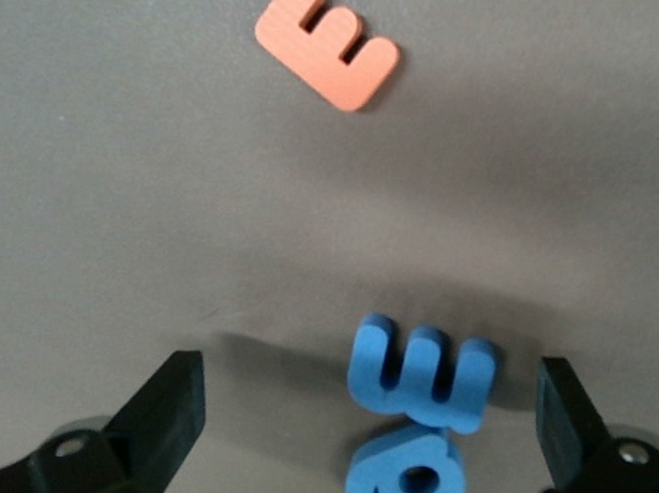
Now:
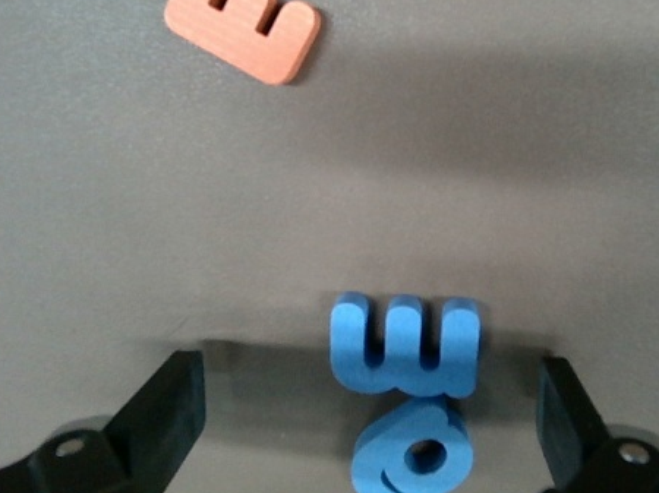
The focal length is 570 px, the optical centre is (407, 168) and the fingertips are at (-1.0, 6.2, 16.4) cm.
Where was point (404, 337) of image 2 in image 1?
[421, 368]
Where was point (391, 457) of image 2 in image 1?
[386, 476]
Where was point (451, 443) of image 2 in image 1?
[446, 474]
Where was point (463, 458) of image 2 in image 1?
[455, 490]
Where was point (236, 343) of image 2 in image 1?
[259, 341]
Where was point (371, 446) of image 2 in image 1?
[368, 462]
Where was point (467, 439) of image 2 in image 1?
[462, 470]
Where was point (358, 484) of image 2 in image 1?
out of view
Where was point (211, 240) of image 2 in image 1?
[254, 242]
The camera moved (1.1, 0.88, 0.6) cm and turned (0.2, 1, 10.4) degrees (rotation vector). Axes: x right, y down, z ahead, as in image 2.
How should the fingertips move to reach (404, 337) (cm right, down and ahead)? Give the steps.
Match in image 1: (421, 368)
Lens distortion: small
Corrected for the turn = (421, 368) rotated by (-0.2, -1, -10.4) degrees = (447, 365)
Parallax in x = 447 - 404 = 43 px
Pixels from centre = 447 - 407 = 40 px
Depth = (focal length · move right - pixels from centre · move ahead) / parallax = (570 · 1.1 - 40 · 0.6) / 43 = (627 - 24) / 43 = 603 / 43 = 14.0 cm
Right of the camera = (x - centre x) · depth / focal length = (404 - 407) · 14.0 / 570 = -0.1 cm
Down from the camera = (y - centre y) · depth / focal length = (337 - 168) · 14.0 / 570 = 4.2 cm
Offset = (right, down, depth) - fingertips = (-0.1, 4.2, 14.0) - (-1.0, 6.2, 16.4) = (0.9, -2.0, -2.4) cm
Between the fingers? no
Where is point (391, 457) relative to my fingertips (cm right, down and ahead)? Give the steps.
Match in image 1: (386, 476)
Lens distortion: small
Corrected for the turn = (386, 476) rotated by (-0.2, -1, -10.4) degrees = (432, 478)
Parallax in x = 432 - 391 = 41 px
Pixels from centre = 432 - 407 = 25 px
Depth = (focal length · move right - pixels from centre · move ahead) / parallax = (570 · 1.1 - 25 · 0.6) / 41 = (627 - 15) / 41 = 612 / 41 = 14.9 cm
Right of the camera = (x - centre x) · depth / focal length = (391 - 407) · 14.9 / 570 = -0.4 cm
Down from the camera = (y - centre y) · depth / focal length = (457 - 168) · 14.9 / 570 = 7.6 cm
Offset = (right, down, depth) - fingertips = (-0.4, 7.6, 14.9) - (-1.0, 6.2, 16.4) = (0.6, 1.4, -1.5) cm
Between the fingers? maybe
